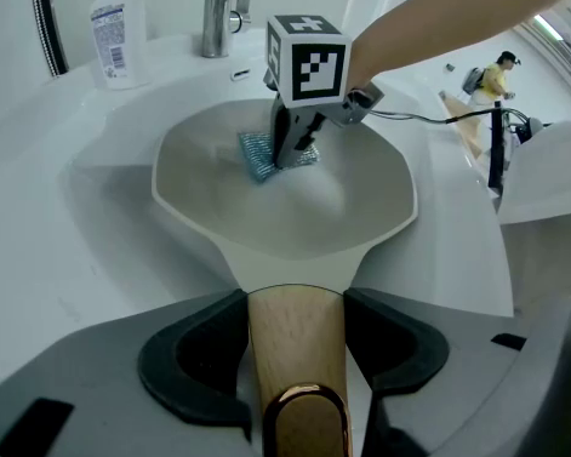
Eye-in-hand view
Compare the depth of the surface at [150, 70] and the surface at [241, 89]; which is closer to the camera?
the surface at [150, 70]
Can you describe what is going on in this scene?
A gripper holds a pale pan by its wooden handle over a white sink, while a second gripper with a black-and-white marker cube presses a bluish scrubbing pad inside the pan. A faucet and a white bottle are at the back of the sink. A person in a yellow top is visible in the background on the right.
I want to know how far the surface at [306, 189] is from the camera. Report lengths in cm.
approx. 26.8 cm
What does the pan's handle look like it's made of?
Wood, with a metal-looking trim
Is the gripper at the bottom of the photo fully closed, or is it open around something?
Open around a handle
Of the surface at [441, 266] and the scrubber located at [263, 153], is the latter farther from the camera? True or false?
true
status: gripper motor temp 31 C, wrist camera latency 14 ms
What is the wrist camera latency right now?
The wrist camera latency is 14 ms.
